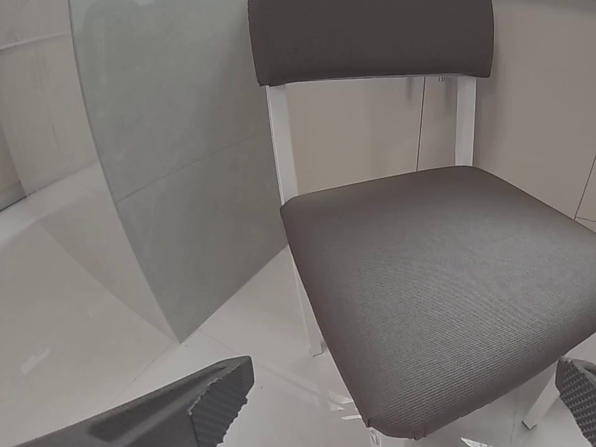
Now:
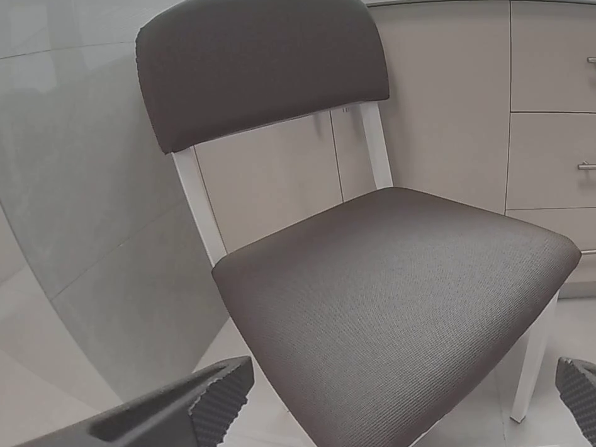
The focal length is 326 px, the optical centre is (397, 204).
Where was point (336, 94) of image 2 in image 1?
[440, 61]
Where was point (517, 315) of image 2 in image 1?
[575, 327]
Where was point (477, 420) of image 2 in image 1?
[492, 415]
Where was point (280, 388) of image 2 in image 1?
[331, 338]
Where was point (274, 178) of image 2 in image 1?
[354, 131]
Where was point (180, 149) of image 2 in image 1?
[275, 84]
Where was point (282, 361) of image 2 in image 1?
[339, 313]
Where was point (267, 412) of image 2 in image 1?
[294, 353]
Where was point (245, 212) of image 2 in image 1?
[318, 158]
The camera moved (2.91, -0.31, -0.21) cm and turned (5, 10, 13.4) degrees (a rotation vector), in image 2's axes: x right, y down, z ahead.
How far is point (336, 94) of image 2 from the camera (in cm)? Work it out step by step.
Same point in image 1: (440, 61)
Lens distortion: too large to triangulate
Depth: about 50.9 cm
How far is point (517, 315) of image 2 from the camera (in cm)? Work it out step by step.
Same point in image 1: (575, 327)
Lens distortion: too large to triangulate
Depth: about 29.1 cm
